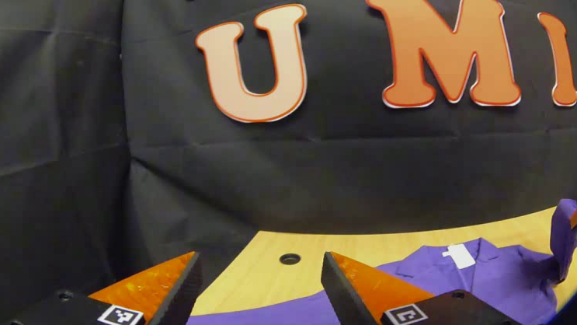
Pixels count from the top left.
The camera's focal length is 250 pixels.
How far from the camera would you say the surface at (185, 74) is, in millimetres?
About 654 mm.

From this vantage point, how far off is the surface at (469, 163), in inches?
It's 20.9 in away.

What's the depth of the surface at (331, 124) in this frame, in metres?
Its depth is about 0.607 m.

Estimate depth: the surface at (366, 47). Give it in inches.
Somewhere near 19.1 in.

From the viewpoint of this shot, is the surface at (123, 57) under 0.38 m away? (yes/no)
no

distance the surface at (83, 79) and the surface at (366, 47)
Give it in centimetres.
They're about 79.6 cm apart.

